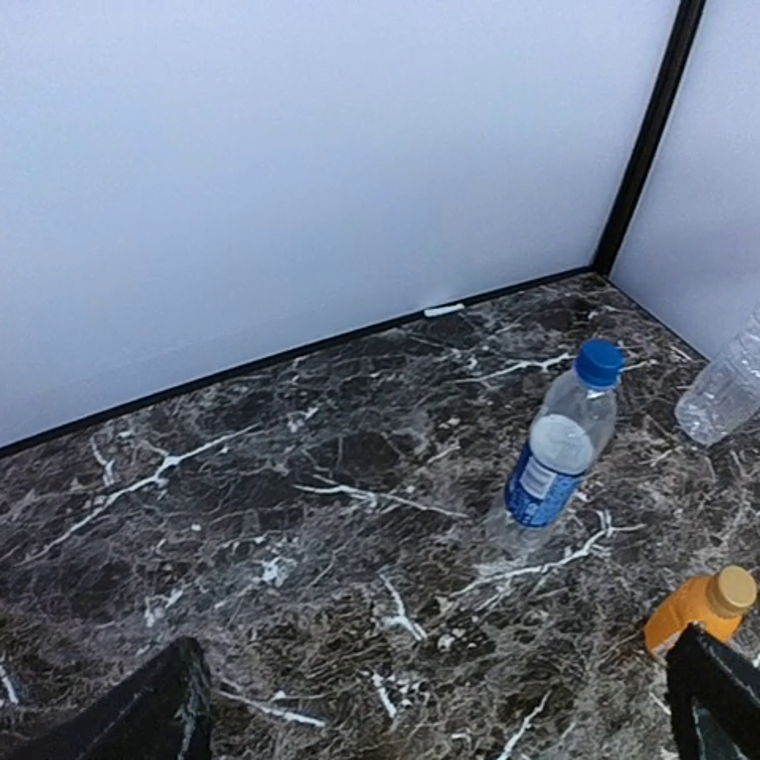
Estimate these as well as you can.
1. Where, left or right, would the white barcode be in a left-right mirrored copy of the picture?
Left
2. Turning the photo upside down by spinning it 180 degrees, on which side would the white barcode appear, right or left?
Left
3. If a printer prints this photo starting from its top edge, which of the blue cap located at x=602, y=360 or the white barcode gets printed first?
The blue cap
